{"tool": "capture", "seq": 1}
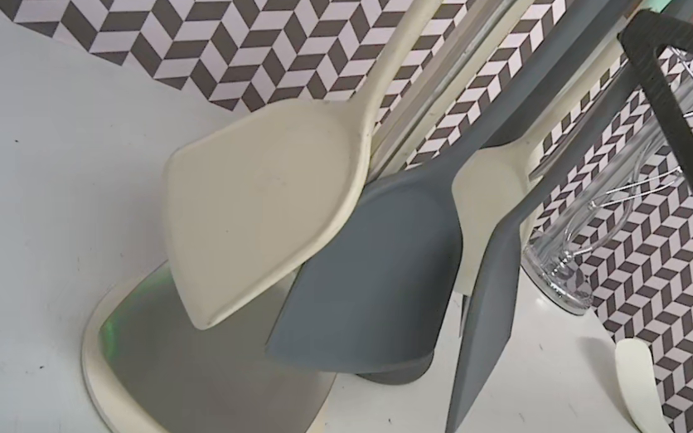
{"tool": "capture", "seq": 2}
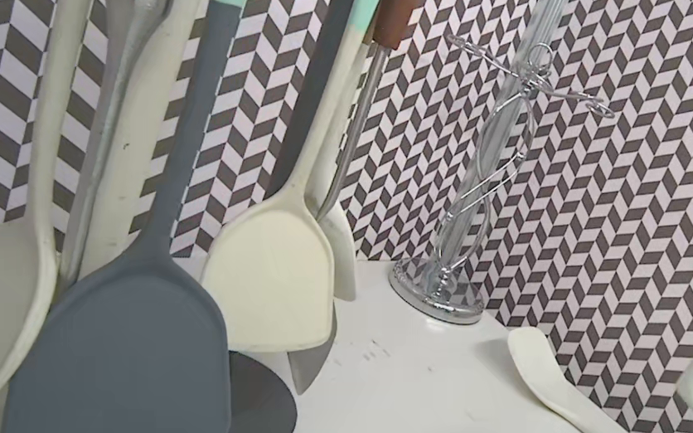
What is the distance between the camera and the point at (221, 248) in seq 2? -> 38.6 cm.
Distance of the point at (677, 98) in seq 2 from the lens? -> 69.4 cm.
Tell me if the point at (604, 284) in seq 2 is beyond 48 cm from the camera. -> Yep.
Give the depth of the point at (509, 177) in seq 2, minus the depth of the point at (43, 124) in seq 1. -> 48.0 cm.
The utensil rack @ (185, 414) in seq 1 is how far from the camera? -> 29.5 cm.
